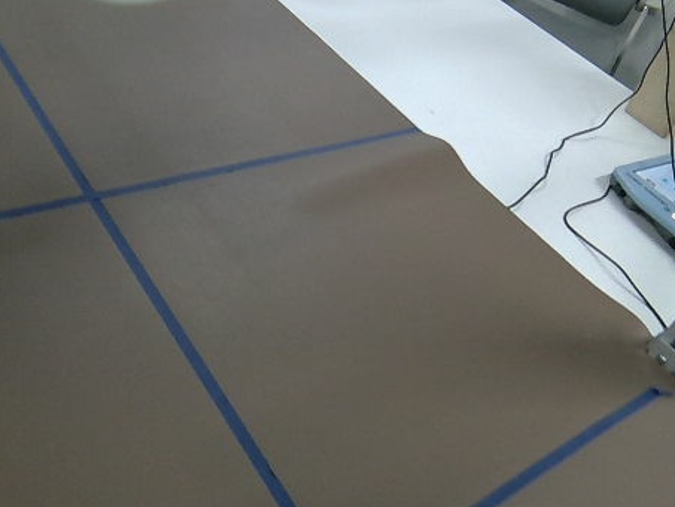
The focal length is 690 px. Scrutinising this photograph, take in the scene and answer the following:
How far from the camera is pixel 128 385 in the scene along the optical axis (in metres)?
0.482

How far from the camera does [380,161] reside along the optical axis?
2.504ft

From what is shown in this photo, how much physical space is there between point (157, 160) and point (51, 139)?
0.100m

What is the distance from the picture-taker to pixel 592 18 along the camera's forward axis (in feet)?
8.219

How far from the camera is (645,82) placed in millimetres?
1210

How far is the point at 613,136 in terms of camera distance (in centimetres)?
118.0

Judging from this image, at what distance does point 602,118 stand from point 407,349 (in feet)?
2.727

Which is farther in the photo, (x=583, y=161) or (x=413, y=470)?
(x=583, y=161)

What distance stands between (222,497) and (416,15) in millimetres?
1132

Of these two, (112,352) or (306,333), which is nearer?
(112,352)

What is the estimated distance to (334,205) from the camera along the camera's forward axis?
2.259ft

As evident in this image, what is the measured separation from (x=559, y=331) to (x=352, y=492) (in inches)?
10.62

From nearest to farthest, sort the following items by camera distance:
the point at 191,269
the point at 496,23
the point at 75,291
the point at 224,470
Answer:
the point at 224,470 < the point at 75,291 < the point at 191,269 < the point at 496,23

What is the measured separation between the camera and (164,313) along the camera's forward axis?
1.761 feet

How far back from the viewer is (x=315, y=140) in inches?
30.08

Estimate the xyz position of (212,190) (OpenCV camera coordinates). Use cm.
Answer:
(-12.0, -6.0, 66.3)

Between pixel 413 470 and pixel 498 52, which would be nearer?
pixel 413 470

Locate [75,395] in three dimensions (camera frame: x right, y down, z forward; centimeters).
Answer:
(-17.9, 9.7, 46.6)

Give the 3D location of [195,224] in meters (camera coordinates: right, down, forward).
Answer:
(-0.127, -0.026, 0.622)

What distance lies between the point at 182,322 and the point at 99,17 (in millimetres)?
499

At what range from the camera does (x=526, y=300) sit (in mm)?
648

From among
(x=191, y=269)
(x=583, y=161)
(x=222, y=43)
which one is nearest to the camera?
(x=191, y=269)

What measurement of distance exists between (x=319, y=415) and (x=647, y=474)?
26.1 cm
